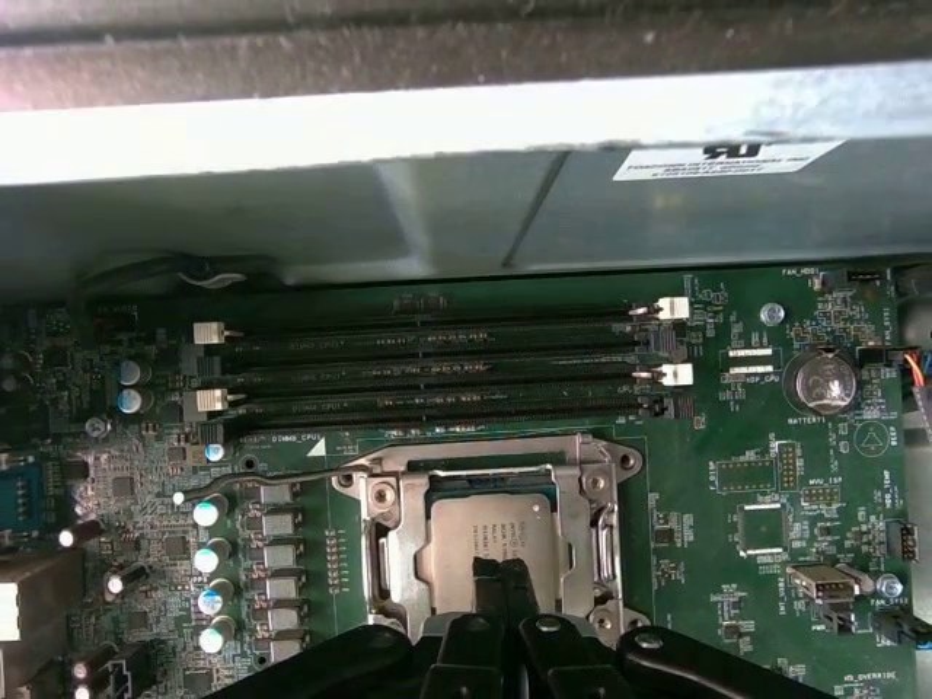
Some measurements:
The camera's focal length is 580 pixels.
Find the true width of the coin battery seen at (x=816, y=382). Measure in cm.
~2.4 centimeters.
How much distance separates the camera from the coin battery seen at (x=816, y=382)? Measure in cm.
~18.8 centimeters.
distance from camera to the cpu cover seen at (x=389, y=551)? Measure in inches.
~7.3 inches.
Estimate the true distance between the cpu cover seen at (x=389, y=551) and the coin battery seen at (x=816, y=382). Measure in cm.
~15.0 centimeters.
